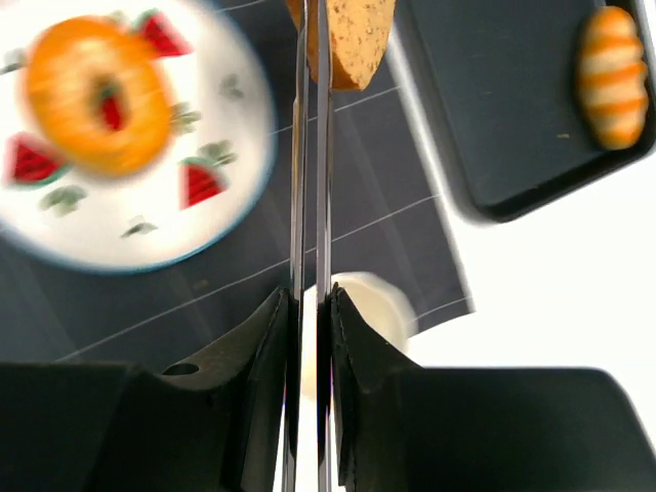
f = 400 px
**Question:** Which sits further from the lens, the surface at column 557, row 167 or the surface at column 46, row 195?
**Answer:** The surface at column 557, row 167

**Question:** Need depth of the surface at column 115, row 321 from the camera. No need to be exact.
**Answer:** 293 mm

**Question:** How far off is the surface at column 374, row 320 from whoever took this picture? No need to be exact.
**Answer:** 231 mm

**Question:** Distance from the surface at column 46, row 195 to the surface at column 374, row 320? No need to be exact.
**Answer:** 235 mm

